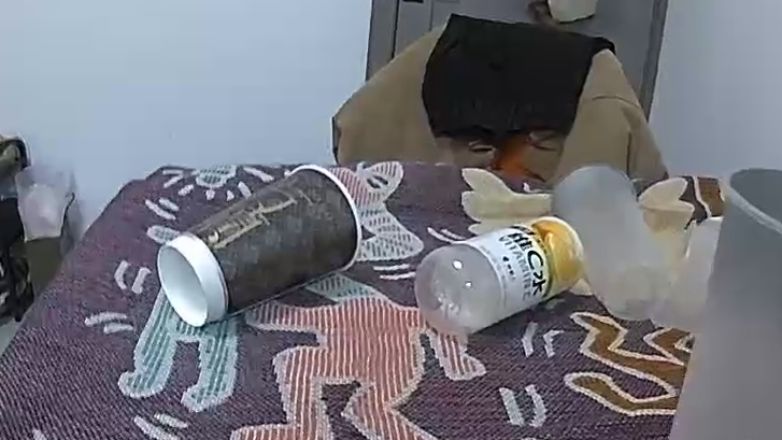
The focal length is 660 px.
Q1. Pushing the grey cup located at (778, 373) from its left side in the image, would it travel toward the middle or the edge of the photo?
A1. The edge

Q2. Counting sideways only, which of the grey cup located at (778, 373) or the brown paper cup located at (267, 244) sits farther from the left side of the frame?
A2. The grey cup

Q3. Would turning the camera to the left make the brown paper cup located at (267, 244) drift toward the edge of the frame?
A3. No

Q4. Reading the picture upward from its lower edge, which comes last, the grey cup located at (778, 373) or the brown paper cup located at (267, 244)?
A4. The brown paper cup

